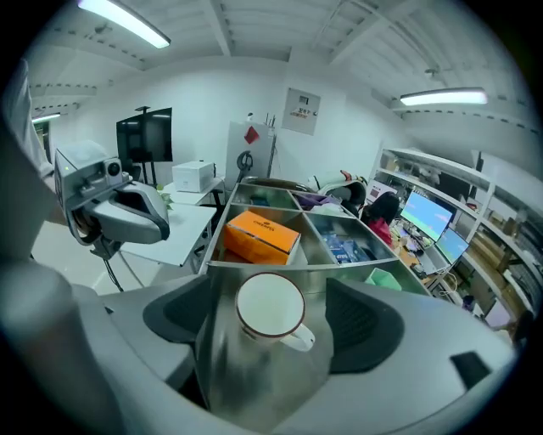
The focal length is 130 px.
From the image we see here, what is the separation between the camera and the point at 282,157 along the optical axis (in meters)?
1.75

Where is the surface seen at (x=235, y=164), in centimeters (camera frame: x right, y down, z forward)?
(-40.4, -61.4, 144.1)

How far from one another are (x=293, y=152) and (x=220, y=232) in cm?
180.7

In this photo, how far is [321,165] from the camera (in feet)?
6.03

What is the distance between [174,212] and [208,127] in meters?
1.54

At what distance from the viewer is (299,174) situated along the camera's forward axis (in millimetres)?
1881

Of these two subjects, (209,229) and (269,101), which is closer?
(209,229)

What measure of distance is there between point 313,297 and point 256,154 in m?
1.49

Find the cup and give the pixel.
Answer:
(269,308)

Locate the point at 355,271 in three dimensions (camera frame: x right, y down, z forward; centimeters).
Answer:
(17.6, 11.3, 22.0)

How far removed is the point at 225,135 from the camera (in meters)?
1.71

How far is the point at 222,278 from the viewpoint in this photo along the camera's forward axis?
7.39 inches

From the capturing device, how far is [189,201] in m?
1.02

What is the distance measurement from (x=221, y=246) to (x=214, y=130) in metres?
2.08

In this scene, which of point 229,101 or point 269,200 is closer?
point 269,200

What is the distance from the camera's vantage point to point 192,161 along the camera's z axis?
1.85 m

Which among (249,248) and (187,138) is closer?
(249,248)

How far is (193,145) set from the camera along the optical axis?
173.3cm
